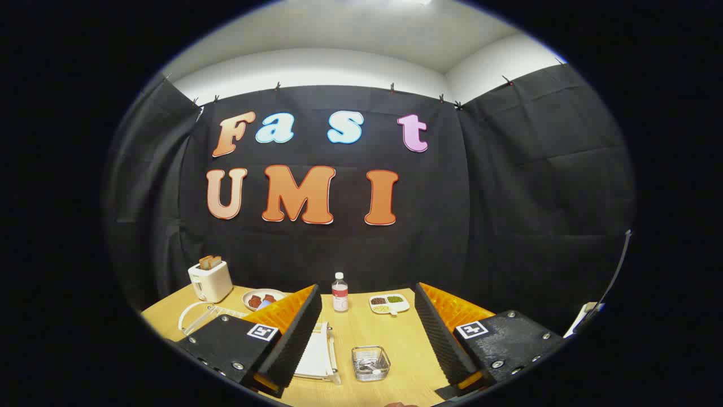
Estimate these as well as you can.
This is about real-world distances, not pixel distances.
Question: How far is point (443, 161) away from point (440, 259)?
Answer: 0.616 meters

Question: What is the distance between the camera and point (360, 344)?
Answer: 0.385 meters

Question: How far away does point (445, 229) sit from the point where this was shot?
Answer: 0.916 meters

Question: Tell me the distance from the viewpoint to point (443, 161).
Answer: 0.940 meters

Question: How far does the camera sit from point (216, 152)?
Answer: 0.732 meters

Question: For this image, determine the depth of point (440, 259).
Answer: 0.904 meters

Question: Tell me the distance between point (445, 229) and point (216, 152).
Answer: 1.364 meters

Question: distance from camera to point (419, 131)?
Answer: 0.926 meters

